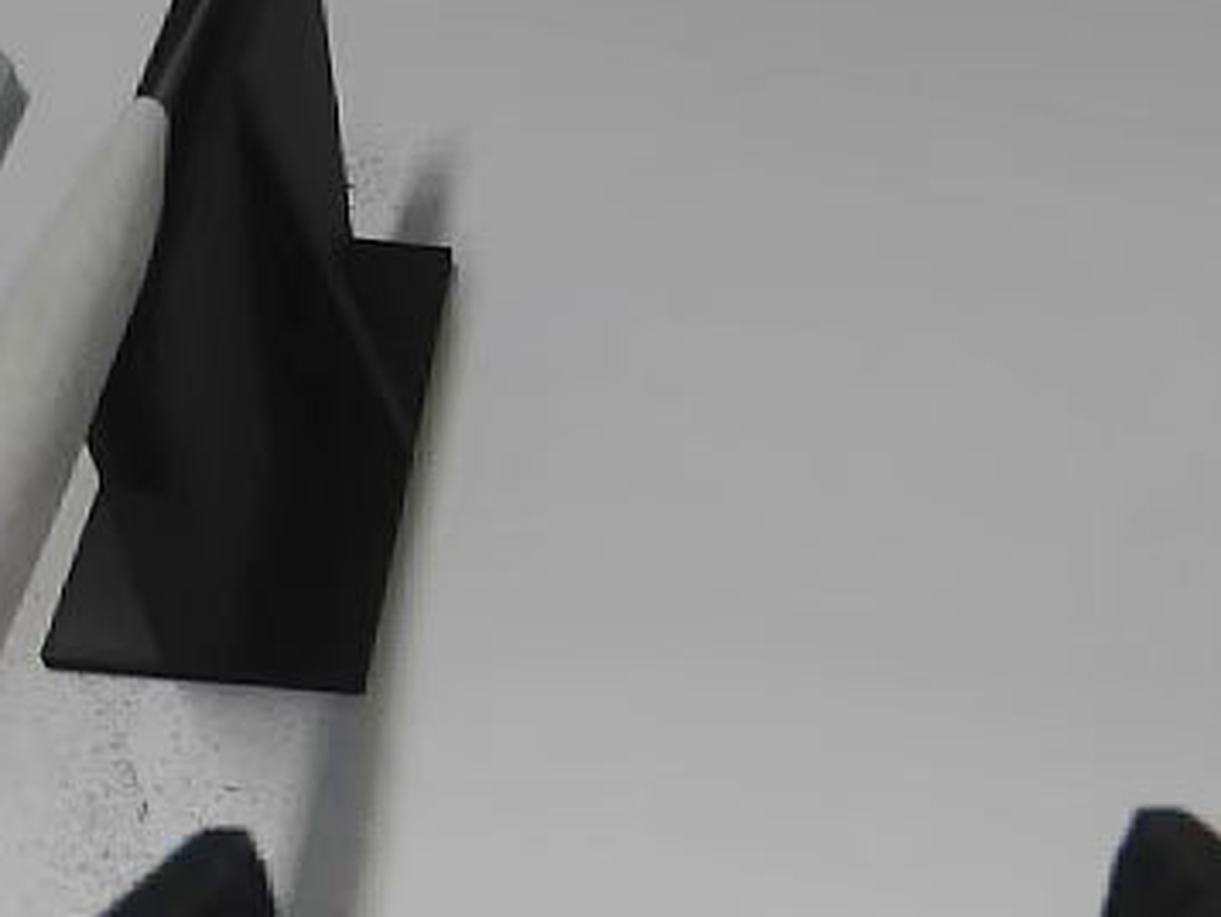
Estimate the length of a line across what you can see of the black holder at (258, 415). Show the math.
Real span ~ 16.9 cm
Opposite edges: (209, 678), (324, 27)
Span in the image = sqrt((324 - 209)**2 + (678 - 27)**2) = 661 px
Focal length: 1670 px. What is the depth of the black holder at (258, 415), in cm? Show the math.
Depth = focal length * real span / span in the image = 1670 * 16.9 / 661 = 42.7 cm
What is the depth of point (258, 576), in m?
0.421
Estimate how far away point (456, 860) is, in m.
0.396
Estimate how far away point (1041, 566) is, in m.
0.461
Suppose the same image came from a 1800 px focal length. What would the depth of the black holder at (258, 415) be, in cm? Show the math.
Depth = focal length * real span / span in the image = 1800 * 16.9 / 661 = 46.0 cm
